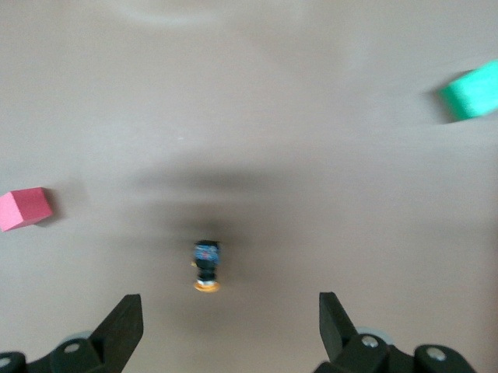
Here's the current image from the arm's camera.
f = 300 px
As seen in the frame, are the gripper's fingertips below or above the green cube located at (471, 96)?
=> below
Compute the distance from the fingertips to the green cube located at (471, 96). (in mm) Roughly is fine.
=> 355 millimeters
